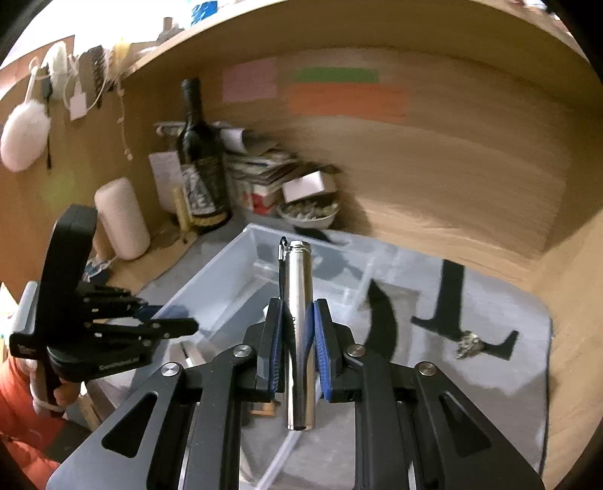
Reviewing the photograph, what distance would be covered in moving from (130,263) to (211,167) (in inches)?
9.81

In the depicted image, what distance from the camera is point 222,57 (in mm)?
349

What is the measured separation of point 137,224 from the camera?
359mm

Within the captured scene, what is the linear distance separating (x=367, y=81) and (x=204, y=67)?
1.205 feet

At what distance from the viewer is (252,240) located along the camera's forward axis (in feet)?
0.98

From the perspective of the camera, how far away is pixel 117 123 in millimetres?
293

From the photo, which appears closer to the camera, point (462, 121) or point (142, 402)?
point (142, 402)

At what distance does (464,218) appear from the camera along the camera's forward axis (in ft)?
1.03

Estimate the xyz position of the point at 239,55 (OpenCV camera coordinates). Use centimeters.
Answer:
(-11.1, -39.6, 33.9)

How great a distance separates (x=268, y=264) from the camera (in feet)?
1.03

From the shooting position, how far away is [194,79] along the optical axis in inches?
9.74

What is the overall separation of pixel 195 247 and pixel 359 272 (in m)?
0.26

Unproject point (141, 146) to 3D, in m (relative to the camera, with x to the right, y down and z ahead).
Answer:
(-0.310, -0.210, 0.363)

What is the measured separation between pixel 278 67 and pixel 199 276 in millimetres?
386

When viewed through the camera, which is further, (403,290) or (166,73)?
(166,73)

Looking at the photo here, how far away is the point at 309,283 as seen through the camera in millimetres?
120

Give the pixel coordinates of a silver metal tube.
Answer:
[299,320]

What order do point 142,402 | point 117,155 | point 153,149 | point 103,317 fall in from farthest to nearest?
point 153,149
point 117,155
point 103,317
point 142,402
